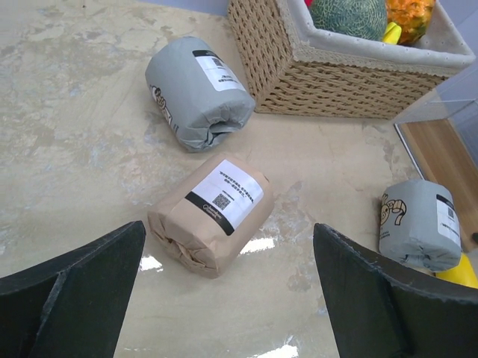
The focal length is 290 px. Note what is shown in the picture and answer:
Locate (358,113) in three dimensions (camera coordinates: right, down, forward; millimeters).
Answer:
(230, -137, 584)

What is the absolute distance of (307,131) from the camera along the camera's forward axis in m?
0.535

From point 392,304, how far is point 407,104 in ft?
2.093

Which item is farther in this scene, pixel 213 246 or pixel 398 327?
pixel 213 246

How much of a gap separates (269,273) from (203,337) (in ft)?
0.385

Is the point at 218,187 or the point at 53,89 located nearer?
the point at 218,187

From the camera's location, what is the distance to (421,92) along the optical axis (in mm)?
562

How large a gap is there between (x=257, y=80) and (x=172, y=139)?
0.587 ft

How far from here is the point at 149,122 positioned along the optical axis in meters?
0.422

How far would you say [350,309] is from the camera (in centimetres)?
9.9

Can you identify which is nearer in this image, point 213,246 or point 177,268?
point 213,246

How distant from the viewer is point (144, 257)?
0.349 m

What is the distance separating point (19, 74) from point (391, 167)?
638mm

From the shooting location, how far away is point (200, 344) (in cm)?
33.5

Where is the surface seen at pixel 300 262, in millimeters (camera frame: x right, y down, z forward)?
(82, 118, 425)

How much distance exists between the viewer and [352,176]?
53.2cm

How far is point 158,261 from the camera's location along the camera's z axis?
35.3 cm
